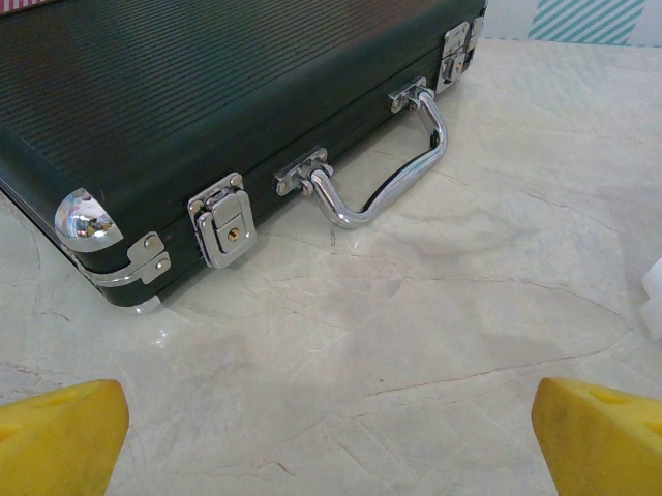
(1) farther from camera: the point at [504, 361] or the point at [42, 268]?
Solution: the point at [42, 268]
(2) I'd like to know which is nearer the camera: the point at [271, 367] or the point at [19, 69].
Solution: the point at [271, 367]
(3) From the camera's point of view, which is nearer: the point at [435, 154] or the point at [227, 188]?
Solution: the point at [227, 188]
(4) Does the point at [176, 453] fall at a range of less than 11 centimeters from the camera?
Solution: no
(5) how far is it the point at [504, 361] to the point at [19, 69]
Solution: approx. 25.3 centimeters
